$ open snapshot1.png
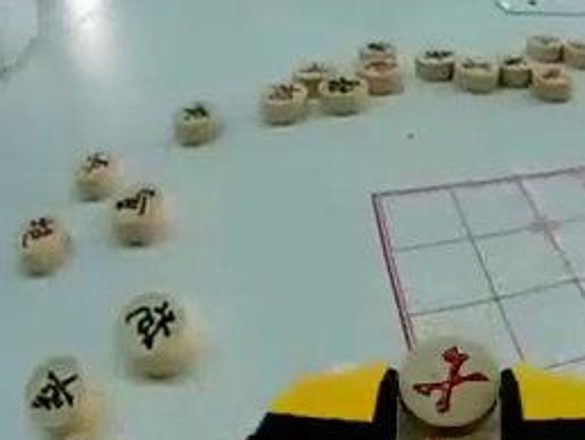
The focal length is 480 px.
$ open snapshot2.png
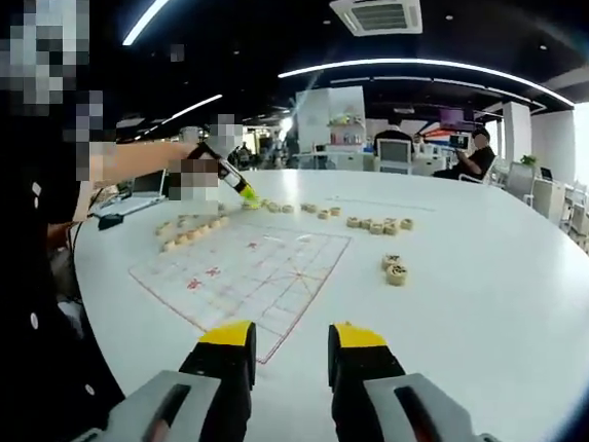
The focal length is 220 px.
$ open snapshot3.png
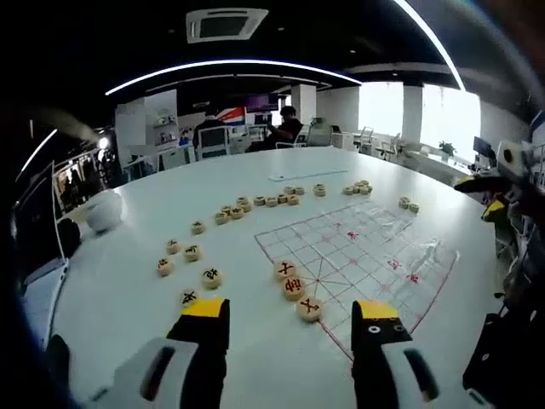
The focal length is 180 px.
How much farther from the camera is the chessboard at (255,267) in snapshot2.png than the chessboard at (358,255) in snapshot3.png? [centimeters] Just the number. 3.8
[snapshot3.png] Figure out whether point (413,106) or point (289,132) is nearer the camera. point (289,132)
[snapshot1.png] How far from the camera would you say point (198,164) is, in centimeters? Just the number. 23.4
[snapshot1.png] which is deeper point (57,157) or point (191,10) point (191,10)
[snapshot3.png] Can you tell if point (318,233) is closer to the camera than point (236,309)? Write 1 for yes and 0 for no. 0
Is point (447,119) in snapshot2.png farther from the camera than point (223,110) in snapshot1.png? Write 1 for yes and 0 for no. 1
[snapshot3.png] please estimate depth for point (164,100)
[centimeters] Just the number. 248.6
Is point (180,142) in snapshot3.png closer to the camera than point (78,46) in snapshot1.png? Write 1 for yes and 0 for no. 0
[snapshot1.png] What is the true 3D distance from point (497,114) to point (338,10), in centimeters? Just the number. 21.2
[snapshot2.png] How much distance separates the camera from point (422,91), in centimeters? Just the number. 416.5
